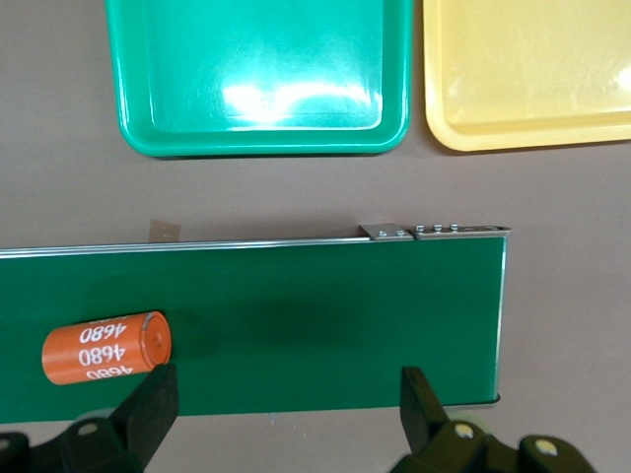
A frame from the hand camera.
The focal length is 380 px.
<question>Out of reach or not: with a 180 millimeters straight-line reach from the fingertips, is the yellow tray @ (525, 73) out of reach? Write 1 for yes and 0 for no.</question>
<answer>1</answer>
<question>quick one: does the yellow tray @ (525, 73) move right or left to get to the orange cylinder?</question>
<answer>left</answer>
<question>which way does the yellow tray @ (525, 73) need to move to get to the green tray @ (235, 76)? left or right?</question>
<answer>left</answer>
